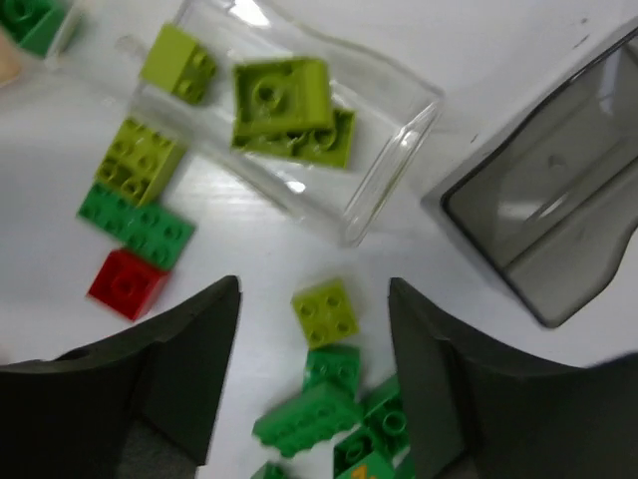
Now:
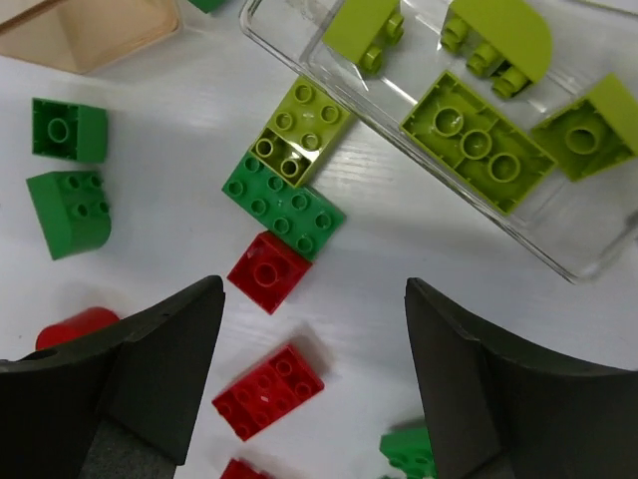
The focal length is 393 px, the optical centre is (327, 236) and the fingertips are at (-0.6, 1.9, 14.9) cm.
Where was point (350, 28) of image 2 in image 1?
[159, 65]
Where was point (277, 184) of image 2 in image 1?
[125, 204]
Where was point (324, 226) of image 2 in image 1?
[174, 237]
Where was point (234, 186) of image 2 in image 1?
[88, 209]
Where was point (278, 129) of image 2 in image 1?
[117, 156]
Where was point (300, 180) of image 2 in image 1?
[143, 198]
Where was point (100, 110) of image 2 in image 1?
out of view
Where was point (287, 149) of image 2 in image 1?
[127, 171]
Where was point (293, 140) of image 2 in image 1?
[131, 163]
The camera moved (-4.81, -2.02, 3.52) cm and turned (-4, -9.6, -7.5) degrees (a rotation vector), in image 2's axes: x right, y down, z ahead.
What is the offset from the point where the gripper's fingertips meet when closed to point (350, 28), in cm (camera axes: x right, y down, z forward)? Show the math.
In image 1: (159, 65)
Lens distortion: small
Without the rotation = (159, 65) rotated by (4, 9.6, 7.5) degrees = (252, 25)
Parallax in x = 252 − 350 = -98 px
Pixels from centre = 252 − 327 = -75 px
Depth = (focal length × move right − pixels from centre × move ahead) ÷ parallax = (393 × (-4.81) − (-75) × 3.52) ÷ (-98) = (-1890.33 − (-264)) ÷ (-98) = -1626.33 ÷ (-98) = 16.6 cm
Right of the camera = (x − centre x) × depth ÷ focal length = (350 − 327) × 16.6 ÷ 393 = 1.0 cm
Down from the camera = (y − centre y) × depth ÷ focal length = (28 − 236) × 16.6 ÷ 393 = -8.8 cm
From the fingertips = (right, down, depth) − fingertips = (1.0, -8.8, 16.6) − (-0.6, 1.9, 14.9) = (1.6, -10.7, 1.7) cm
Would the fingertips close on that exact spot? no
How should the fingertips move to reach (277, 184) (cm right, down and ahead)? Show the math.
In image 1: (125, 204)
Lens distortion: small
Without the rotation = (125, 204) rotated by (4, 9.6, 7.5) degrees = (208, 159)
Parallax in x = 208 − 277 = -69 px
Pixels from centre = 208 − 327 = -119 px
Depth = (focal length × move right − pixels from centre × move ahead) ÷ parallax = (393 × (-4.81) − (-119) × 3.52) ÷ (-69) = (-1890.33 − (-418.88)) ÷ (-69) = -1471.45 ÷ (-69) = 21.3 cm
Right of the camera = (x − centre x) × depth ÷ focal length = (277 − 327) × 21.3 ÷ 393 = -2.7 cm
Down from the camera = (y − centre y) × depth ÷ focal length = (184 − 236) × 21.3 ÷ 393 = -2.8 cm
From the fingertips = (right, down, depth) − fingertips = (-2.7, -2.8, 21.3) − (-0.6, 1.9, 14.9) = (-2.1, -4.7, 6.4) cm
Would the fingertips close on that exact spot? no
